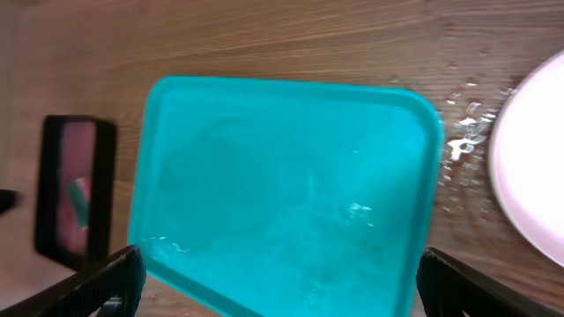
The distance from the fingertips to the light blue plate near (288, 165) is 25.3 centimetres.
The lateral move that lines the hand up with the white plate near (527, 136) is 20.2 centimetres right.
In the pointing direction, the distance still to close between the jaws and the white plate near (527, 136) is 14.7 centimetres.
